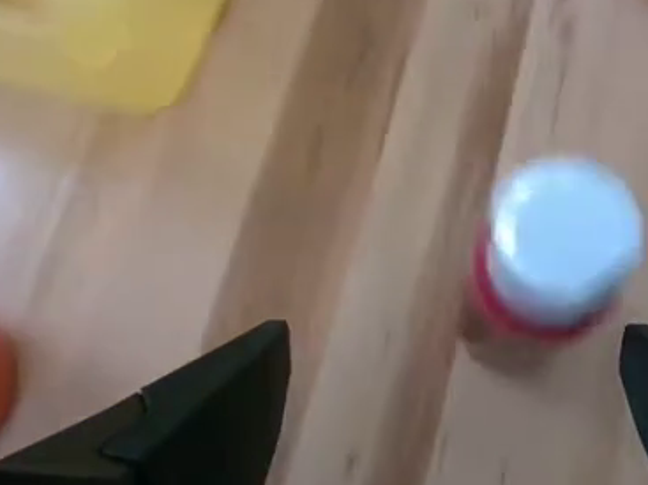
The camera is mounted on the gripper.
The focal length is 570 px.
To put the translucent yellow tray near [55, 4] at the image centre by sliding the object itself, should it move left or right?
right
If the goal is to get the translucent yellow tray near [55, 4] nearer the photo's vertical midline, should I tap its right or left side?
left
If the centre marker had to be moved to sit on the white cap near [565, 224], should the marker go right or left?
right
